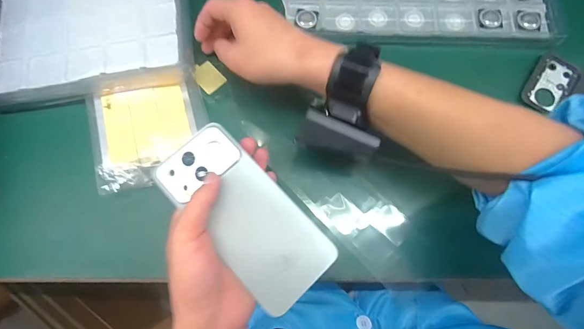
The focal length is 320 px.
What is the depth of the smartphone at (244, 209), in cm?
26.2
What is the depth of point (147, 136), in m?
0.331
